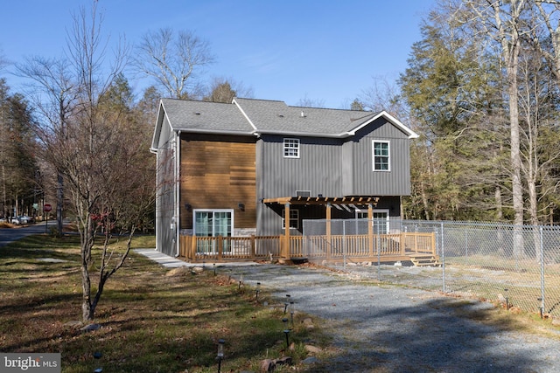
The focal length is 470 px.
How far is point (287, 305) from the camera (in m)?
8.42
